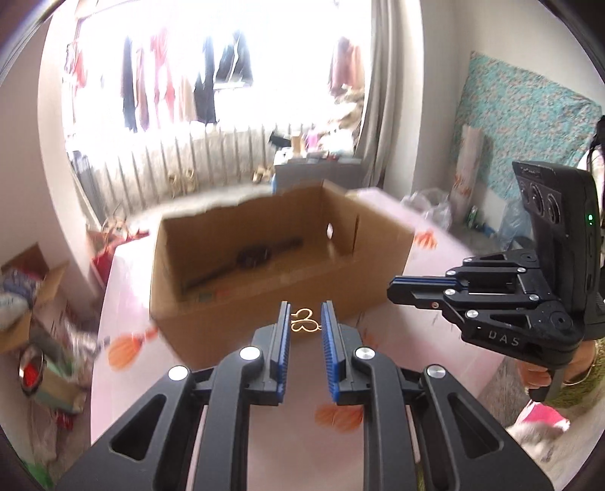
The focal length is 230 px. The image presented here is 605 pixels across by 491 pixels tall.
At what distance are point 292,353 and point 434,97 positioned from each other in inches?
69.31

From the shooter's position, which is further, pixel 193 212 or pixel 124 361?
pixel 193 212

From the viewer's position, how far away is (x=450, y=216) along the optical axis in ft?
4.309

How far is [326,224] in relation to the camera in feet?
1.441

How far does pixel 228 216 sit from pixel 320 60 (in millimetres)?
2290

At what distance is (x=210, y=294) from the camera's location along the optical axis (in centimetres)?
33.2

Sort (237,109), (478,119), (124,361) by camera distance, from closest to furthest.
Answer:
1. (124,361)
2. (478,119)
3. (237,109)

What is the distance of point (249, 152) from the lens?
7.057ft

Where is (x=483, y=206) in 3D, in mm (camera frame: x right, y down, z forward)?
(1438, -376, 1403)

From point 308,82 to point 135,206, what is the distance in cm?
214.4

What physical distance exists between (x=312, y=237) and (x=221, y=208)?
0.613ft

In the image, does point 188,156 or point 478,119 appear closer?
point 478,119

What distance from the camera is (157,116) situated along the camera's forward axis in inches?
48.80

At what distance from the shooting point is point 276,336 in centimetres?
8.6

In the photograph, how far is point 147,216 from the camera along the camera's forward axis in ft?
5.639

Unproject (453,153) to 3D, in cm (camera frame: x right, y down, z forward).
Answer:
(123.2, -81.7, 146.8)

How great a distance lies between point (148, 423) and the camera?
0.129 ft

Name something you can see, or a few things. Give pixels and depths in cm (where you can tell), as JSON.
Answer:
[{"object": "open cardboard box", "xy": [280, 264], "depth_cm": 39.3}, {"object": "floor", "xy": [222, 200]}, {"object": "small gold butterfly-shaped ornament", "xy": [303, 321]}]
